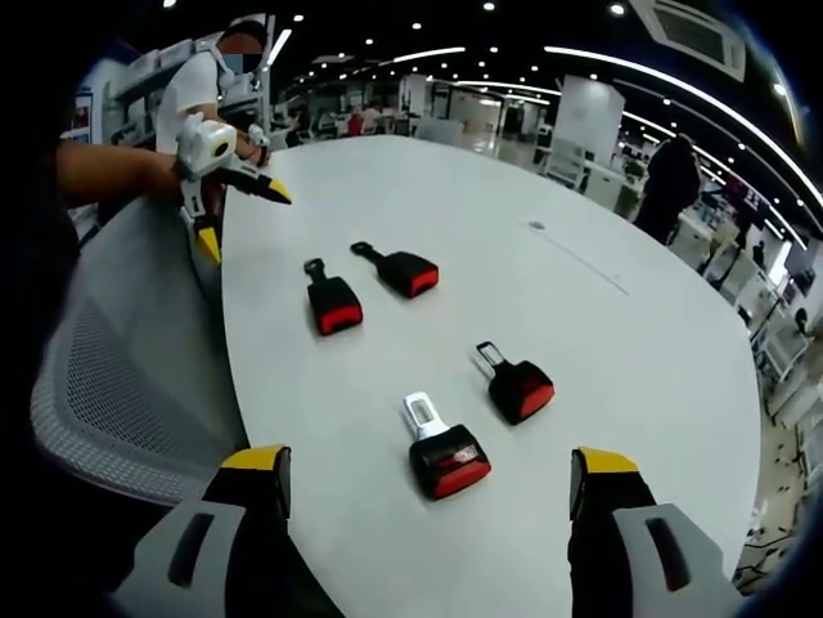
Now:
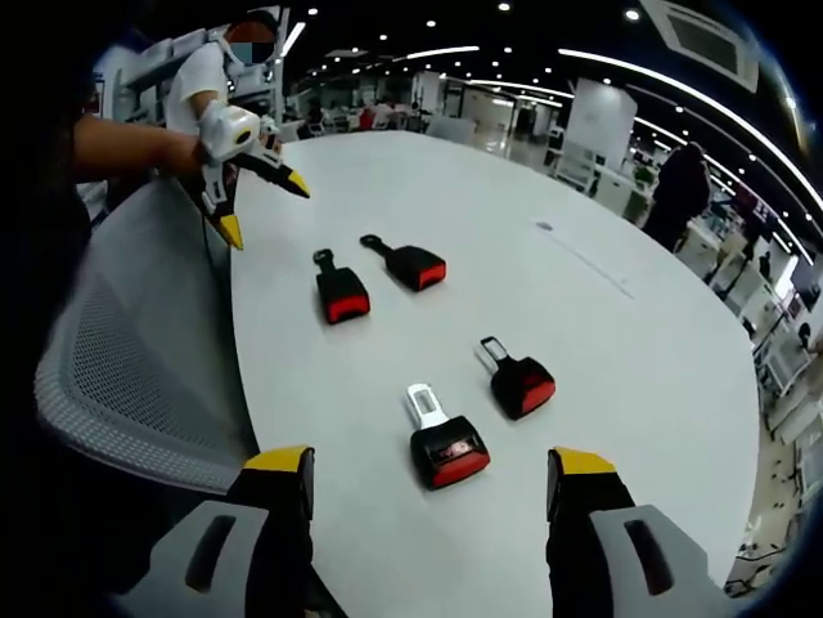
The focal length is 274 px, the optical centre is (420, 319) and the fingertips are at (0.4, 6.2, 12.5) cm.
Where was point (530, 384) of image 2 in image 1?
[528, 388]
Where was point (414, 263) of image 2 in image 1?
[406, 269]
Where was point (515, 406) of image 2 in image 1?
[513, 411]
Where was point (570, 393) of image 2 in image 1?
[569, 394]
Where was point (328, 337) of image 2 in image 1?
[321, 349]
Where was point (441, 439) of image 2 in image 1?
[440, 449]
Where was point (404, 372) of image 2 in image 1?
[400, 382]
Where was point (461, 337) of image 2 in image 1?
[456, 343]
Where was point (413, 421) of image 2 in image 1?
[411, 432]
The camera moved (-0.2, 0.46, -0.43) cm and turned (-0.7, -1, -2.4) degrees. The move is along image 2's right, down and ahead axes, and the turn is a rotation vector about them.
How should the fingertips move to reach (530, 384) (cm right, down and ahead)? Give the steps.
In image 1: (528, 388)
Lens distortion: small
Corrected for the turn = (528, 388) rotated by (0.7, 1, 2.4) degrees = (530, 389)
Disparity in y = 389 − 384 = 5 px, too small to triangulate
Depth by eye ≈ 22.1 cm
Right of the camera ≈ 9.6 cm
Down from the camera ≈ 5.6 cm
From the fingertips = (right, down, depth) − fingertips = (9.6, 5.6, 22.1) − (0.4, 6.2, 12.5) = (9.2, -0.6, 9.6) cm
Between the fingers? no
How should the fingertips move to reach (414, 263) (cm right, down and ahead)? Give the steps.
In image 1: (406, 269)
Lens distortion: small
Corrected for the turn = (406, 269) rotated by (0.7, 1, 2.4) degrees = (413, 265)
Disparity in y = 265 − 263 = 2 px, too small to triangulate
Depth by eye ≈ 33.7 cm
Right of the camera = (x − centre x) × depth ÷ focal length = (414 − 420) × 33.7 ÷ 274 = -0.7 cm
Down from the camera = (y − centre y) × depth ÷ focal length = (263 − 319) × 33.7 ÷ 274 = -6.9 cm
From the fingertips = (right, down, depth) − fingertips = (-0.7, -6.9, 33.7) − (0.4, 6.2, 12.5) = (-1.1, -13.1, 21.2) cm
Between the fingers? no
